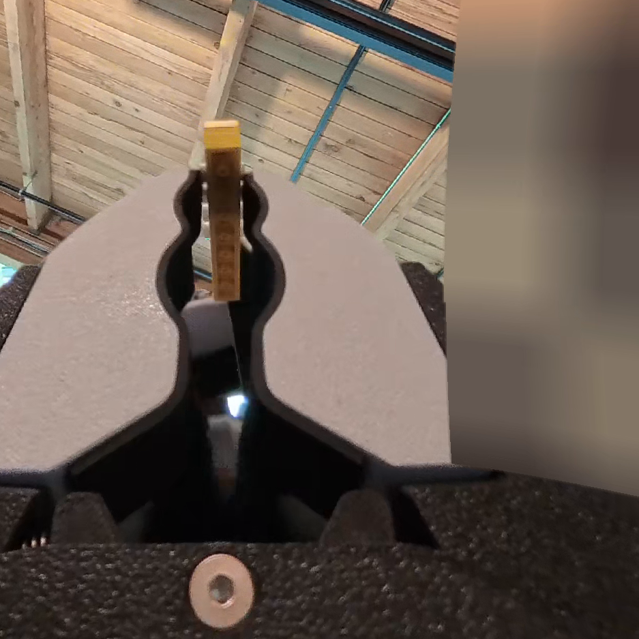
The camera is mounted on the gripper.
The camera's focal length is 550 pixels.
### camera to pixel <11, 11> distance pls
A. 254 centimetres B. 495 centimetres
A. 254 centimetres

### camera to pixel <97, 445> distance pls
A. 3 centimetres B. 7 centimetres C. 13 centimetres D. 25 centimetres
B. 7 centimetres

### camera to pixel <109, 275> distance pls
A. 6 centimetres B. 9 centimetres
B. 9 centimetres

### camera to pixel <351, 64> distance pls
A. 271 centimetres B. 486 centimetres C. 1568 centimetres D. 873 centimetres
A. 271 centimetres

